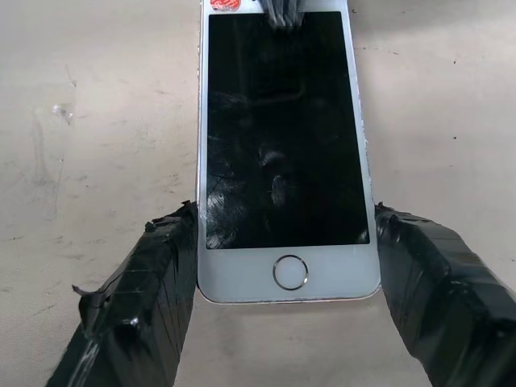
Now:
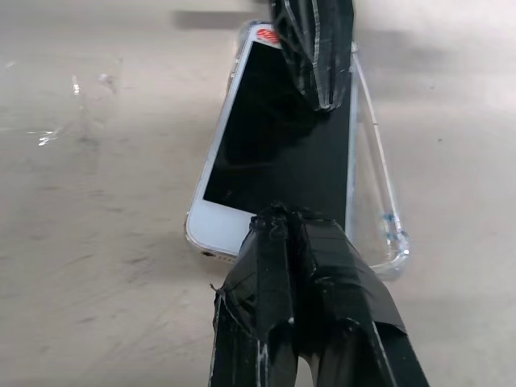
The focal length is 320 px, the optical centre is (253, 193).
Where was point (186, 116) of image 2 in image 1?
[143, 146]
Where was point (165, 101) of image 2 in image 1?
[121, 130]
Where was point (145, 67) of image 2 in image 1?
[99, 89]
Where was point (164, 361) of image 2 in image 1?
out of view
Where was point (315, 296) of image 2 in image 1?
on the gripper
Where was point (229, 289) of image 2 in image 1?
on the gripper
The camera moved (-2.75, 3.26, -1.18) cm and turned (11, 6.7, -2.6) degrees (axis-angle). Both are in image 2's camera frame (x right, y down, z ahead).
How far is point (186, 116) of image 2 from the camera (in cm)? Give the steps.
Same point in image 1: (143, 146)
Lens distortion: small
Corrected for the turn = (143, 146) rotated by (-11, -6.7, 2.6) degrees = (102, 201)
Parallax in y = 201 - 116 = 85 px
Pixels from centre = 201 - 193 = 8 px
Depth = (focal length × move down - pixels from centre × move ahead) / parallax = (320 × 3.26 - 8 × (-1.18)) / 85 = (1043.2 - (-9.44)) / 85 = 1052.64 / 85 = 12.4 cm
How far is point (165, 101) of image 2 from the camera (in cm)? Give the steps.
Same point in image 1: (121, 130)
Lens distortion: small
Corrected for the turn = (121, 130) rotated by (-11, -6.7, 2.6) degrees = (80, 184)
Parallax in x = 80 - 165 = -85 px
Pixels from centre = 80 - 253 = -173 px
Depth = (focal length × move right - pixels from centre × move ahead) / parallax = (320 × (-2.75) - (-173) × (-1.18)) / (-85) = (-880 - 204.14) / (-85) = -1084.14 / (-85) = 12.8 cm
